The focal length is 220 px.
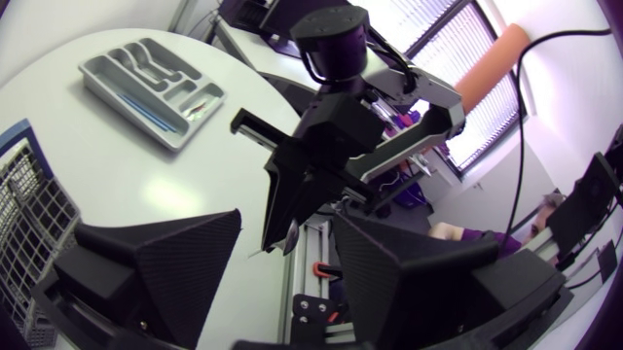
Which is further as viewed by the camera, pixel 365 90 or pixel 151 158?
pixel 151 158

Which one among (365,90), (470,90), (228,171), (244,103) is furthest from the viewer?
(470,90)

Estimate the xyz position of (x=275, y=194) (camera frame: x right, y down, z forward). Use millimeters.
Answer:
(-21, 29, 177)

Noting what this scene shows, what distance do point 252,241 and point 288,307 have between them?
0.14 metres

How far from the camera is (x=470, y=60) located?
193.5cm

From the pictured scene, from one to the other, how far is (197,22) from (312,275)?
1.53 meters

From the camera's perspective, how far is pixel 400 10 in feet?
5.98

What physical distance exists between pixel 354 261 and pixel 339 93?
0.371ft

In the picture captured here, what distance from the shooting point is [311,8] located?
1086 mm

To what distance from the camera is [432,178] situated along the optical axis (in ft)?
9.54

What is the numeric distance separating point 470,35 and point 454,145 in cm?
162.1

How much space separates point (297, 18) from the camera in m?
1.10

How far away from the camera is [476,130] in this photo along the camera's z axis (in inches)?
98.27

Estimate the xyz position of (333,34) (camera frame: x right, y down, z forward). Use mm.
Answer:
(24, -96, 151)

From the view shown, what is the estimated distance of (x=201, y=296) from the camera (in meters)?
0.07

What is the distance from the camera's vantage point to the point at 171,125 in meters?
0.43

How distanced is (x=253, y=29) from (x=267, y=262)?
4.376ft

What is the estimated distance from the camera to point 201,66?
65.6 cm

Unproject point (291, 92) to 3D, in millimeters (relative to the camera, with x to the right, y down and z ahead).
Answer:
(-110, -674, 2187)

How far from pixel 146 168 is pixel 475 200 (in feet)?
11.57

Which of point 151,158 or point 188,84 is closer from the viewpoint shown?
point 151,158

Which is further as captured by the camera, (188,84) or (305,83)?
(305,83)

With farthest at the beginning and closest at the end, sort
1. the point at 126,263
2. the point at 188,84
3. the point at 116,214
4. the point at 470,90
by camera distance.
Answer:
the point at 470,90, the point at 188,84, the point at 116,214, the point at 126,263
